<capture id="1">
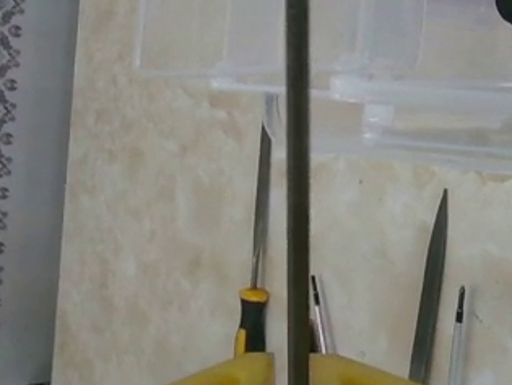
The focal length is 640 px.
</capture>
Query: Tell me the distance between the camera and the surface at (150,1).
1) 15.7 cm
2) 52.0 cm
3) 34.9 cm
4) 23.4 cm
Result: 2
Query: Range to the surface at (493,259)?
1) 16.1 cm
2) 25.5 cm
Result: 2
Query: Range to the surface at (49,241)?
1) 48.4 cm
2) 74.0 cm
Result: 2
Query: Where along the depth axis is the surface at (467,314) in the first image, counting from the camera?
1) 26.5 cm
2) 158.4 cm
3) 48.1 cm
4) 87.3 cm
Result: 1
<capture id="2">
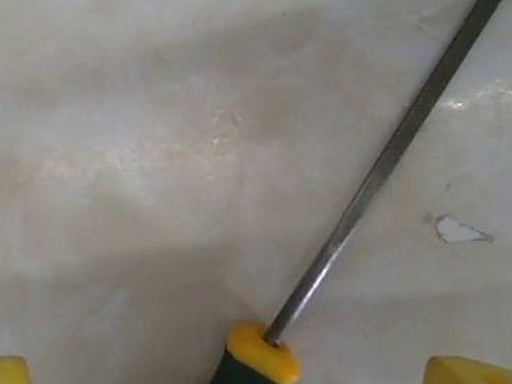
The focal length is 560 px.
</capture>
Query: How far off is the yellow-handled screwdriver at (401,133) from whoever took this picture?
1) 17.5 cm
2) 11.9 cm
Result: 2
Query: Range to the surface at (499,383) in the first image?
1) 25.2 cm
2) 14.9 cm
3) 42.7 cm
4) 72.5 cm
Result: 1
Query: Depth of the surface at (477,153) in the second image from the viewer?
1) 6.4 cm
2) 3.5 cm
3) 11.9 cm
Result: 3
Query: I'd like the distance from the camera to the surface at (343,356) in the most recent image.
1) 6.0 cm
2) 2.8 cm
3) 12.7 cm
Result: 3
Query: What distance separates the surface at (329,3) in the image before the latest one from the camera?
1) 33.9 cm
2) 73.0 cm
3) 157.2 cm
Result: 1
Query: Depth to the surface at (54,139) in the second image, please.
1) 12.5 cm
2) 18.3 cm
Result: 1
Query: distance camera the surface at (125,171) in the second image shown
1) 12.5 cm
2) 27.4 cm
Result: 1
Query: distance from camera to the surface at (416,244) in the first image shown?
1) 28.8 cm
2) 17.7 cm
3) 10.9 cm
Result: 1
